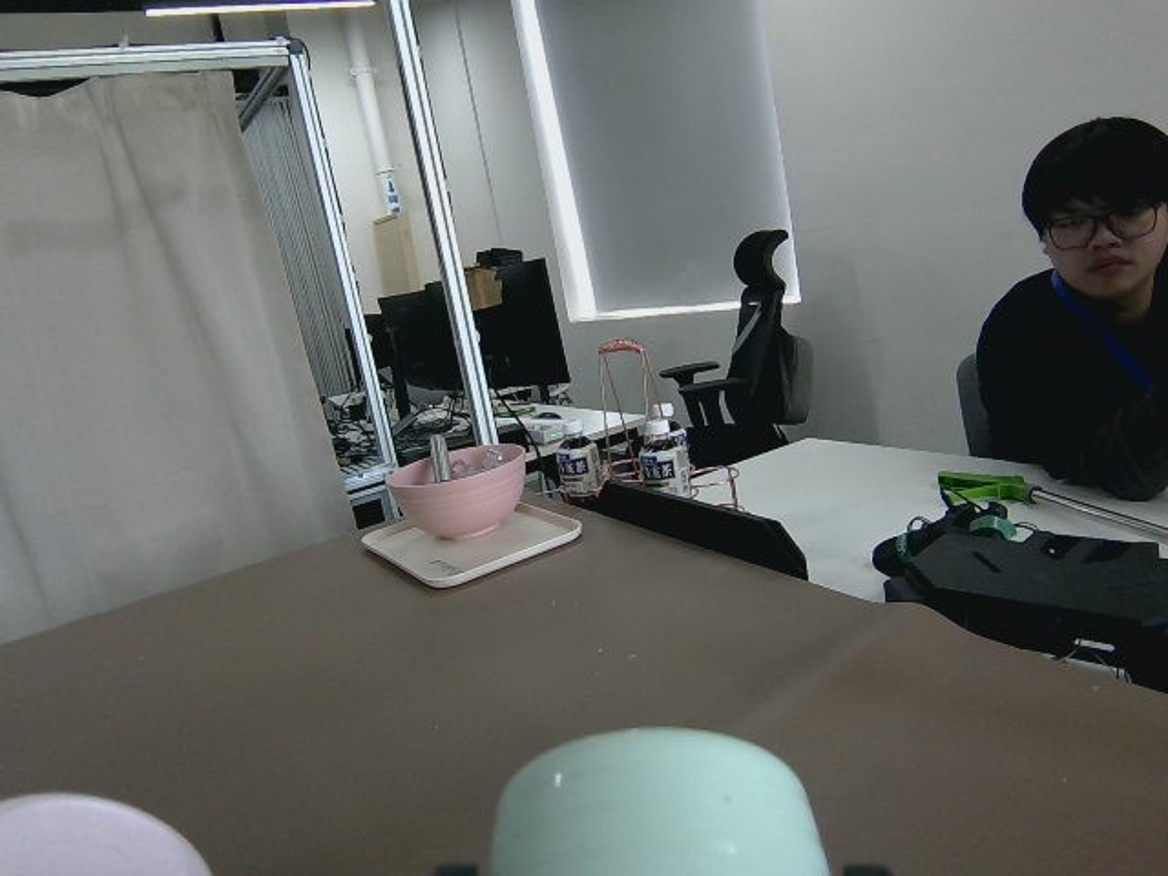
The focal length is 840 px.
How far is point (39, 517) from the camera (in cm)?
160.4
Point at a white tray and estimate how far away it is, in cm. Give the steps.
Pixel: (533, 530)
Opposite edges: (387, 559), (580, 530)
Apparent span = √((580 - 387)² + (559 - 530)²) = 195 px
Real span ≈ 27.0 cm
Distance = focal length × real span / apparent span = 840 × 27.0 / 195 = 116.3 cm
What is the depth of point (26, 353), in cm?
158.5
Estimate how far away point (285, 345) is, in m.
1.849
